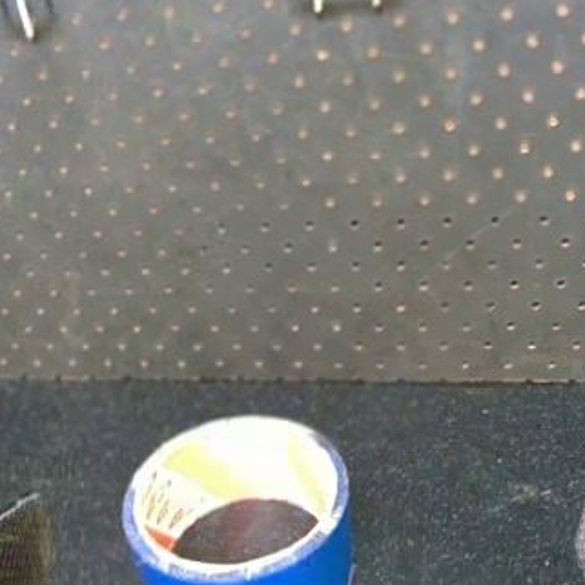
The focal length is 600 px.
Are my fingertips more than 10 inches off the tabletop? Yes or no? No
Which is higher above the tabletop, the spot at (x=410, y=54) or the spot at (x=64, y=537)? spot at (x=410, y=54)
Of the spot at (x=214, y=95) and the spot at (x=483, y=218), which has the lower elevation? spot at (x=483, y=218)
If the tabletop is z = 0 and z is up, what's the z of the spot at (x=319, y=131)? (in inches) 6.0
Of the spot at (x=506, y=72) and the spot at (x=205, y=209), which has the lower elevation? spot at (x=205, y=209)
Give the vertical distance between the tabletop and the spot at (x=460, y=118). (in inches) 6.2
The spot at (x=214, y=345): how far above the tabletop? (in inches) 1.0
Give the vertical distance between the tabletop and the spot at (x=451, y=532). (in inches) 0.0
